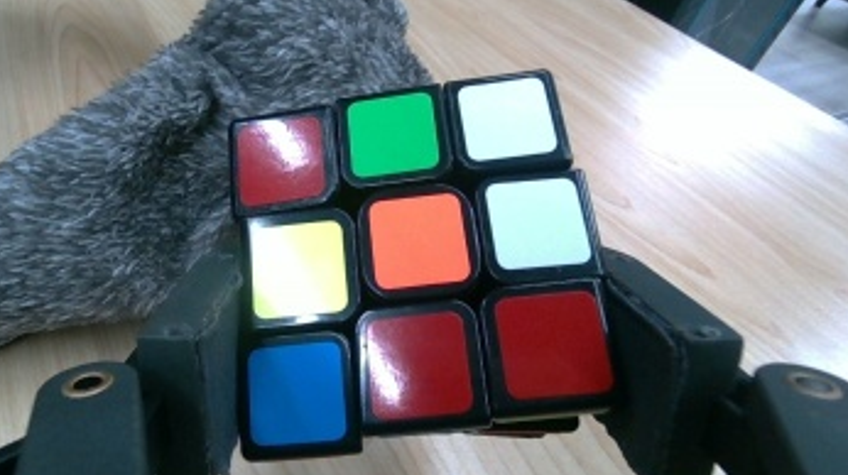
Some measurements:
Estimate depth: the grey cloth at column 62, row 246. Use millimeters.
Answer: around 161 millimeters
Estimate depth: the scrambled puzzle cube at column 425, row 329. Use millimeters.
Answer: around 83 millimeters
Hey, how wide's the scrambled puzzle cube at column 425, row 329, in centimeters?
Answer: around 5.8 centimeters
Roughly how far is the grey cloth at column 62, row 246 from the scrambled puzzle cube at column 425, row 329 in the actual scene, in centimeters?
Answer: around 12.9 centimeters
